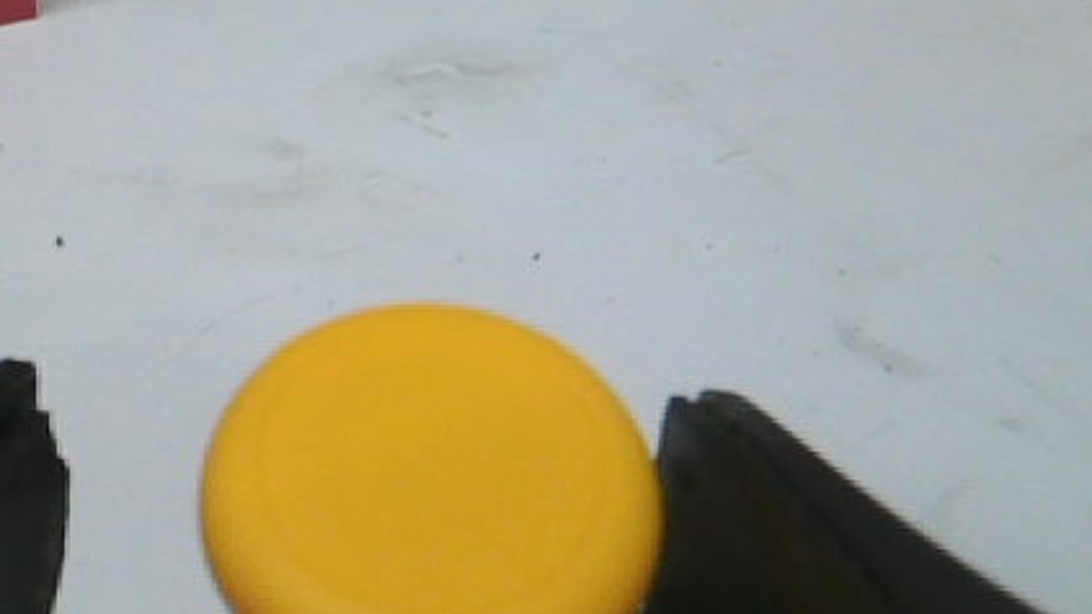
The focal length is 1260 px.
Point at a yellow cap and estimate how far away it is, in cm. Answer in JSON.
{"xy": [434, 496], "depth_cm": 9.9}
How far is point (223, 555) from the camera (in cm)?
9.7
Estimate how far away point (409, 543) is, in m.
0.10
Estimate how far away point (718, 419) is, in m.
0.10
